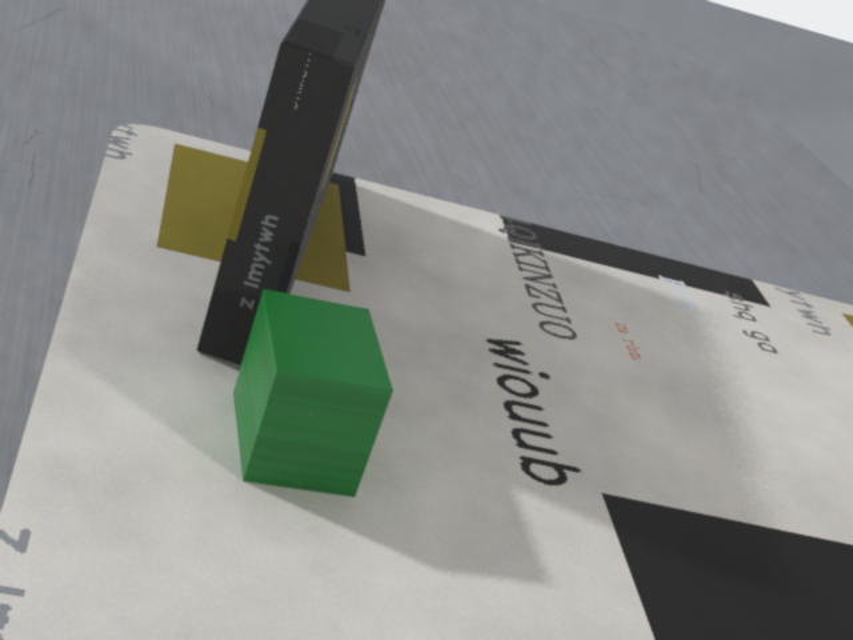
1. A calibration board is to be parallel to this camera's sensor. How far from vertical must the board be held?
26 degrees
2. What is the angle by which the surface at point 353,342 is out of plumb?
90 degrees
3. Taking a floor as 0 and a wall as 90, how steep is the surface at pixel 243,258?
90 degrees
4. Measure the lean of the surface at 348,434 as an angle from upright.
0 degrees
